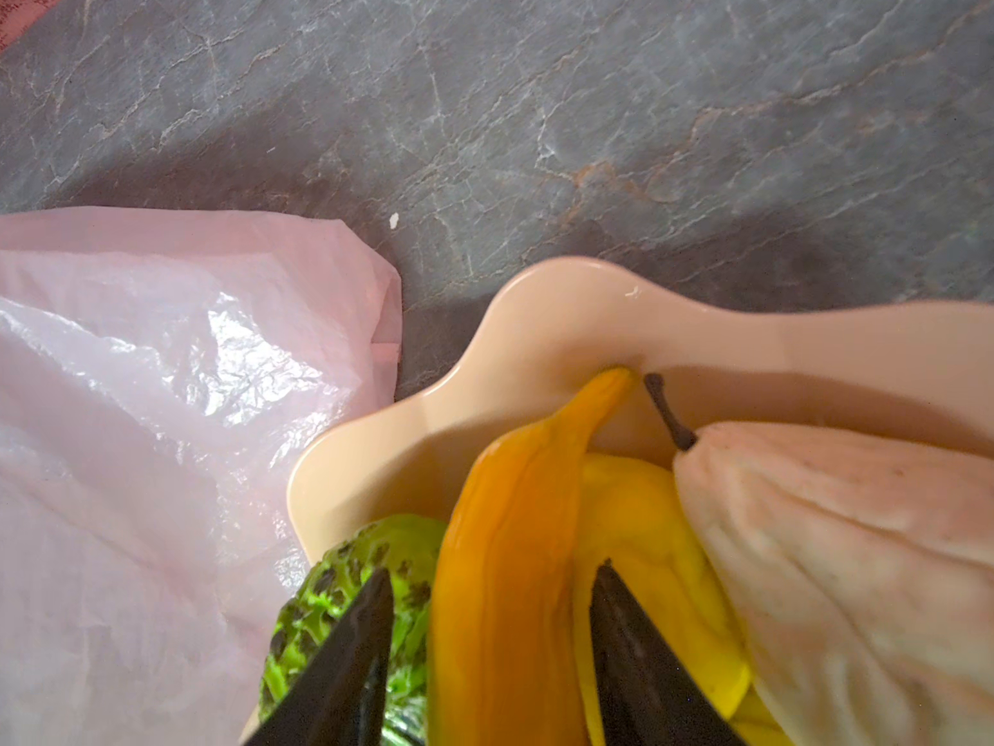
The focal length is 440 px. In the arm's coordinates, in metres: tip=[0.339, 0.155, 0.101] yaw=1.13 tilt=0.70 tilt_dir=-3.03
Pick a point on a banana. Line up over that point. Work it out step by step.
Banana: at (512, 508)
Spot straight below the gripper: (480, 597)
Gap right in the image: about 0.008 m
Gap up in the image: about 0.018 m
Image right, in the arm's axes = (cos(yaw), sin(yaw)) = (cos(1.13), sin(1.13)) = (0.427, 0.904)
Image up, in the arm's axes = (-sin(yaw), cos(yaw)) = (-0.904, 0.427)
Move = gap right * image right + gap up * image up = 0.008 * (0.427, 0.904) + 0.018 * (-0.904, 0.427) = (-0.013, 0.015) m
Goal = tip + move = (0.339, 0.155) + (-0.013, 0.015) = (0.326, 0.170) m
Distance to move = sqrt((-0.013)^2 + 0.015^2) = 0.01985 m
Lined up already (within 0.02 m)? 0.01985 < 0.02, so yes
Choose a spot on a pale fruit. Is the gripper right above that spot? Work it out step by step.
Pale fruit: at (879, 542)
Spot straight below the gripper: (480, 597)
Gap right in the image: about 0.072 m
Gap up in the image: about 0.016 m
Image right, in the arm's axes = (cos(yaw), sin(yaw)) = (cos(1.13), sin(1.13)) = (0.427, 0.904)
Image up, in the arm's axes = (-sin(yaw), cos(yaw)) = (-0.904, 0.427)
Move = gap right * image right + gap up * image up = 0.072 * (0.427, 0.904) + 0.016 * (-0.904, 0.427) = (0.016, 0.072) m
Goal = tip + move = (0.339, 0.155) + (0.016, 0.072) = (0.355, 0.227) m
Distance to move = sqrt(0.016^2 + 0.072^2) = 0.074 m
Lined up (within 0.02 m)? 0.074 >= 0.02, so no
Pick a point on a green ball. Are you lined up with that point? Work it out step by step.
Green ball: at (344, 576)
Spot straight below the gripper: (480, 597)
Gap right in the image: about -0.039 m
Gap up in the image: about -0.002 m
Image right, in the arm's axes = (cos(yaw), sin(yaw)) = (cos(1.13), sin(1.13)) = (0.427, 0.904)
Image up, in the arm's axes = (-sin(yaw), cos(yaw)) = (-0.904, 0.427)
Move = gap right * image right + gap up * image up = -0.039 * (0.427, 0.904) + (-0.002) * (-0.904, 0.427) = (-0.015, -0.036) m
Goal = tip + move = (0.339, 0.155) + (-0.015, -0.036) = (0.324, 0.119) m
Distance to move = sqrt((-0.015)^2 + (-0.036)^2) = 0.039 m
Lined up (within 0.02 m)? 0.039 >= 0.02, so no
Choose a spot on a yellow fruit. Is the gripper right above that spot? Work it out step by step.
Yellow fruit: at (646, 529)
Spot straight below the gripper: (480, 597)
Gap right in the image: about 0.033 m
Gap up in the image: about 0.010 m
Image right, in the arm's axes = (cos(yaw), sin(yaw)) = (cos(1.13), sin(1.13)) = (0.427, 0.904)
Image up, in the arm's axes = (-sin(yaw), cos(yaw)) = (-0.904, 0.427)
Move = gap right * image right + gap up * image up = 0.033 * (0.427, 0.904) + 0.010 * (-0.904, 0.427) = (0.005, 0.034) m
Goal = tip + move = (0.339, 0.155) + (0.005, 0.034) = (0.344, 0.189) m
Distance to move = sqrt(0.005^2 + 0.034^2) = 0.034 m
Lined up (within 0.02 m)? 0.034 >= 0.02, so no
